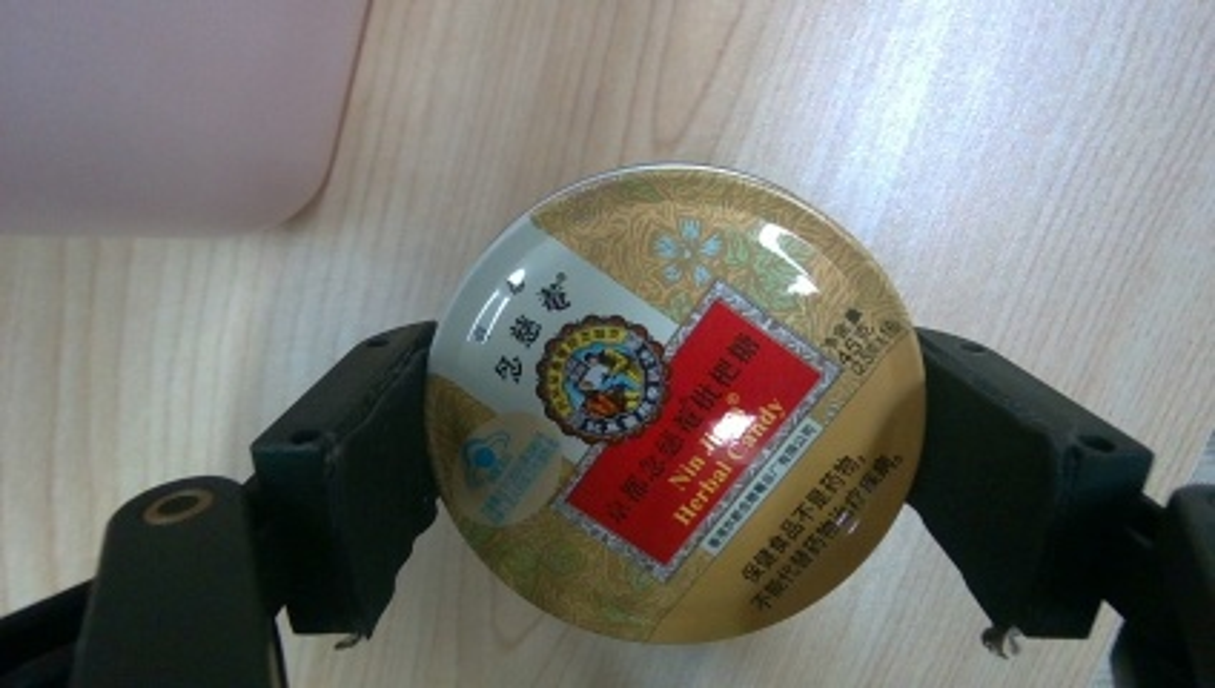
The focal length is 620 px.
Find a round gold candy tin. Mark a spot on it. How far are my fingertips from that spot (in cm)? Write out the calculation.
Where the fingertips would meet: pixel (660, 385), depth ≈ 11.4 cm
Round gold candy tin: pixel (677, 382), depth ≈ 8.2 cm
Forward = object depth - fingertip depth = 8.2 - 11.4 = -3.2 cm
Right of the fingertips ≈ 0.0 cm
Down from the fingertips ≈ -0.2 cm
Straight-line distance = √(forward² + right² + down²) = √((-3.2)² + 0.0² + (-0.2)²) = 3.2 cm
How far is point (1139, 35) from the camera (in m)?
0.118
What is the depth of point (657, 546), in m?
0.088
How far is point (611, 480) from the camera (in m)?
0.086
